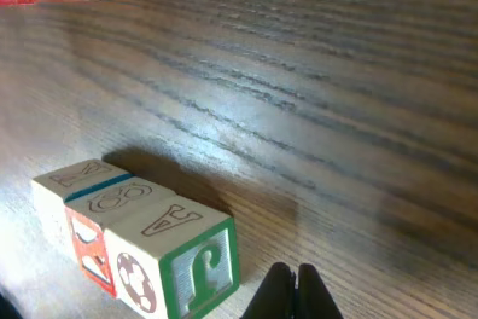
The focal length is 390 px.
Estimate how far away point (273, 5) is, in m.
0.10
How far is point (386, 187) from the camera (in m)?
0.09
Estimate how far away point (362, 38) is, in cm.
8.7
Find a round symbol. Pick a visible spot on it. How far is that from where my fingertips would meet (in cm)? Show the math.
Where the fingertips would meet: pixel (290, 282), depth ≈ 9.5 cm
Round symbol: pixel (134, 279), depth ≈ 12.4 cm
Ahead = object depth − fingertip depth = 12.4 − 9.5 = 2.9 cm
Right of the fingertips ≈ -5.0 cm
Down from the fingertips ≈ 1.0 cm
Total distance = √(ahead² + right² + down²) = √(2.9² + (-5.0)² + 1.0²) = 5.9 cm
